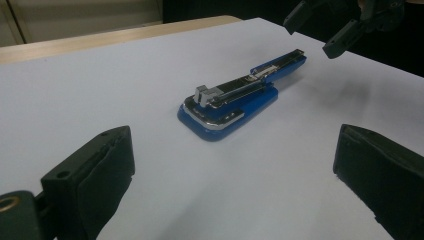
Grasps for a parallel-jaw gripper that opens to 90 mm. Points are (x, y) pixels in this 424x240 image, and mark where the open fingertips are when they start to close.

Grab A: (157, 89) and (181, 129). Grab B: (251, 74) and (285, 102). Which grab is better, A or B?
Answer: B

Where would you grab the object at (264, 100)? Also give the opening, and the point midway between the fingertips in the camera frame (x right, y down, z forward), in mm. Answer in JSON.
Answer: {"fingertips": [[231, 77], [286, 109]], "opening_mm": 84, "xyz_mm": [57, -35, 276]}

